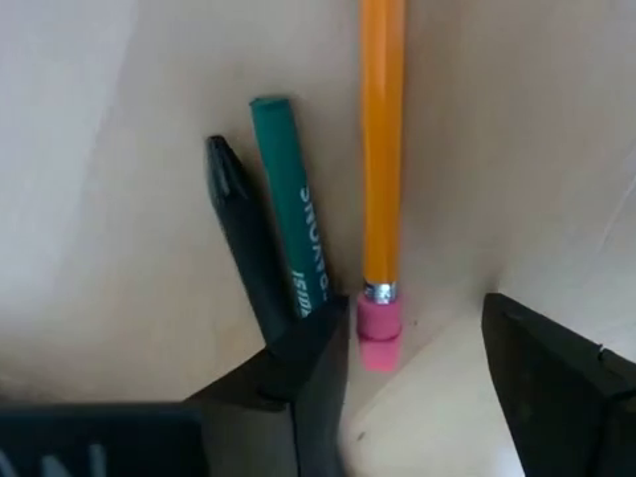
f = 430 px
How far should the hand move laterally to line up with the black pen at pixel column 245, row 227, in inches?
left by 1.5in
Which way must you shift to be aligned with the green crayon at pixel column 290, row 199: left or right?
left
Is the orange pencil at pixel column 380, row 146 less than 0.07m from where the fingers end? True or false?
true
